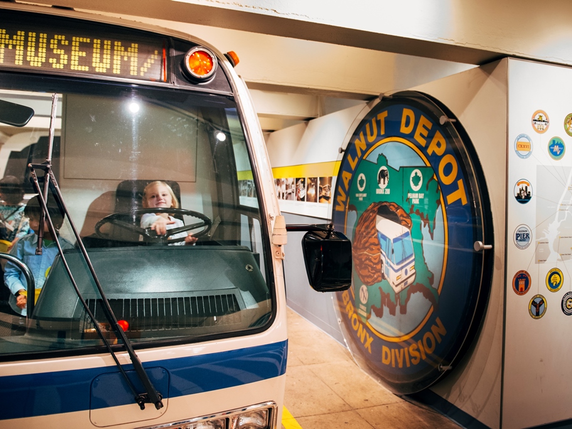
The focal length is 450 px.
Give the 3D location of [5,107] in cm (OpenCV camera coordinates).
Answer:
(-97, -37, 158)

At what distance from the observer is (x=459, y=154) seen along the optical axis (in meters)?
3.06

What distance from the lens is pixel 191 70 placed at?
5.64 ft

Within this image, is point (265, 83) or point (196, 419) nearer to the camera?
point (196, 419)

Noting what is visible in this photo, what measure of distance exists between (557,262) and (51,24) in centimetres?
310

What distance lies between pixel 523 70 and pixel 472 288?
1.43 metres

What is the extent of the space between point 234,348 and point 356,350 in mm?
2986

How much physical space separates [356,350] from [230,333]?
2962 mm

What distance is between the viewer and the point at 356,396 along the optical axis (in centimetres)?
373

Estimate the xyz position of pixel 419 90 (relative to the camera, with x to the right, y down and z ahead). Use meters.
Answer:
(1.08, -1.01, 3.68)

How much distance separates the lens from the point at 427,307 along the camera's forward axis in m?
3.39

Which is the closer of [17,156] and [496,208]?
[17,156]

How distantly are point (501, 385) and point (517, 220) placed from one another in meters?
1.05

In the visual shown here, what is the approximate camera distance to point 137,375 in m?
1.37

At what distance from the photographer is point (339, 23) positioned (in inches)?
96.6

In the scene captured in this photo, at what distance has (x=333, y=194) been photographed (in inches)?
192

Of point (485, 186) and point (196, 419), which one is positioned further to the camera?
point (485, 186)

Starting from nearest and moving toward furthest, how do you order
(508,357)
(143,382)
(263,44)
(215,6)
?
(143,382) → (215,6) → (508,357) → (263,44)

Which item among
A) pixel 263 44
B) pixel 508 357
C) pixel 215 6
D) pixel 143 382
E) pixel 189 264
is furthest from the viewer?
pixel 263 44

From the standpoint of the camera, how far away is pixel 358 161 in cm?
427

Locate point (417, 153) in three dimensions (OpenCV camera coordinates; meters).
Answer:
(1.00, -0.46, 3.46)

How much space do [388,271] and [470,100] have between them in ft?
4.96

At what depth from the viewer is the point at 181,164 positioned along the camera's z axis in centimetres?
183
